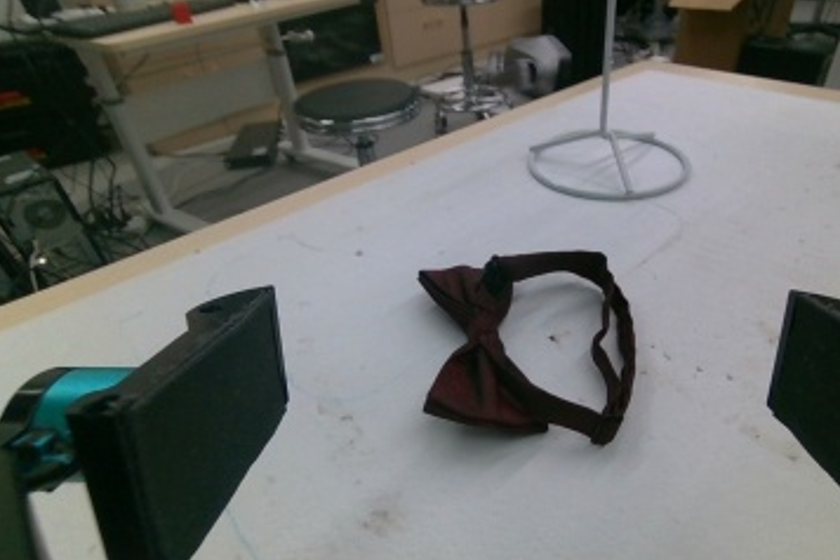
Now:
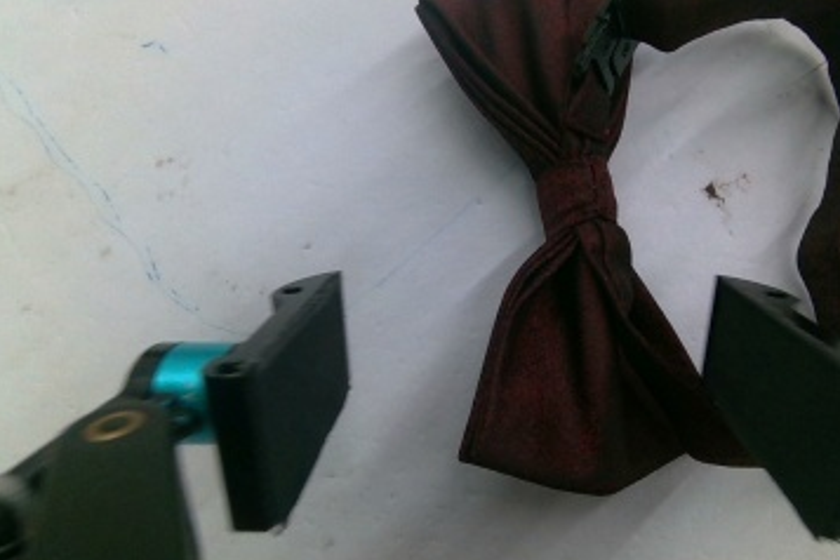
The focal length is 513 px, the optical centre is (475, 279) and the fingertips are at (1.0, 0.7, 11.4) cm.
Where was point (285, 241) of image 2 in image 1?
[352, 365]
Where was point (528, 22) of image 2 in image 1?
[461, 276]
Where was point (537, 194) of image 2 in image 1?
[465, 333]
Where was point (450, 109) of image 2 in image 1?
[431, 317]
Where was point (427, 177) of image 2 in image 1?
[419, 340]
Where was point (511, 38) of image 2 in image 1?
[454, 282]
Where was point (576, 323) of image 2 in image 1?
[477, 366]
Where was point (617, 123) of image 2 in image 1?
[502, 308]
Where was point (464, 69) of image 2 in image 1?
[435, 292]
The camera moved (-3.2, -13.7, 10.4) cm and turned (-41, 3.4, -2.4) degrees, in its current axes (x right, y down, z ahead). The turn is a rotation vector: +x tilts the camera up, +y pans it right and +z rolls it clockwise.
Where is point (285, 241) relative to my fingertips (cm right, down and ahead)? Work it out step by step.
Match in image 1: (352, 365)
Lens distortion: small
With the camera's turn undone = (352, 365) rotated by (41, -3.4, 2.4) degrees = (300, -45)
Shift in y = -45 − 241 = -286 px
Pixels from centre = -45 − 279 = -324 px
Depth = (focal length × move down − pixels from centre × move ahead) ÷ shift = (513 × (-13.7) − (-324) × 10.4) ÷ (-286) = (-7028.1 − (-3369.6)) ÷ (-286) = -3658.5 ÷ (-286) = 12.8 cm
Right of the camera = (x − centre x) × depth ÷ focal length = (285 − 475) × 12.8 ÷ 513 = -4.7 cm
Down from the camera = (y − centre y) × depth ÷ focal length = (241 − 279) × 12.8 ÷ 513 = -0.9 cm
From the fingertips = (right, down, depth) − fingertips = (-4.7, -0.9, 12.8) − (1.0, 0.7, 11.4) = (-5.7, -1.6, 1.4) cm
Between the fingers? no
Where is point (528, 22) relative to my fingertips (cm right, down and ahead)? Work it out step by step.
Match in image 1: (461, 276)
Lens distortion: small
With the camera's turn undone = (461, 276) rotated by (41, -3.4, 2.4) degrees = (429, -175)
Shift in y = -175 − 22 = -197 px
Pixels from centre = -175 − 279 = -454 px
Depth = (focal length × move down − pixels from centre × move ahead) ÷ shift = (513 × (-13.7) − (-454) × 10.4) ÷ (-197) = (-7028.1 − (-4721.6)) ÷ (-197) = -2306.5 ÷ (-197) = 11.7 cm
Right of the camera = (x − centre x) × depth ÷ focal length = (528 − 475) × 11.7 ÷ 513 = 1.2 cm
Down from the camera = (y − centre y) × depth ÷ focal length = (22 − 279) × 11.7 ÷ 513 = -5.9 cm
From the fingertips = (right, down, depth) − fingertips = (1.2, -5.9, 11.7) − (1.0, 0.7, 11.4) = (0.2, -6.6, 0.3) cm
Between the fingers? no
